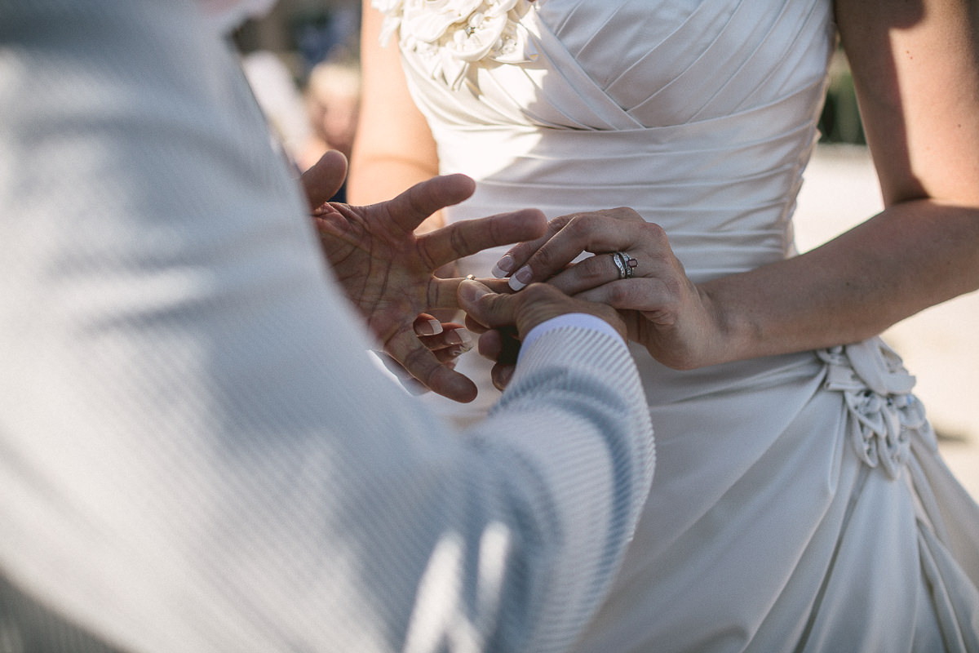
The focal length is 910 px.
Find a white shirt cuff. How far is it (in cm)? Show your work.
Position in the image: (572, 323)
Edges: (527, 334), (610, 324)
Apparent span = sqrt((610 - 527)^2 + (334 - 324)^2) = 84 px
Actual span: about 5.8 cm
Distance = focal length * actual span / apparent span = 910 * 5.8 / 84 = 62.8 cm
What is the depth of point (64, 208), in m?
0.440
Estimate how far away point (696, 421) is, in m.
0.858
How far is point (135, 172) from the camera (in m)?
0.451
